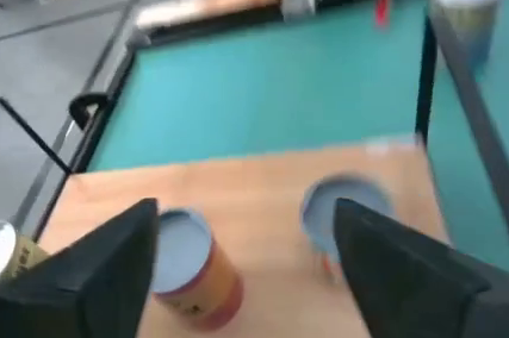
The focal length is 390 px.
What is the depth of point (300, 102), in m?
0.507
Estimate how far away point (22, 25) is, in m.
3.613
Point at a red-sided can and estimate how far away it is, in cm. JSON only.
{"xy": [197, 276], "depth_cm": 26.2}
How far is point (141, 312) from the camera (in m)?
0.089
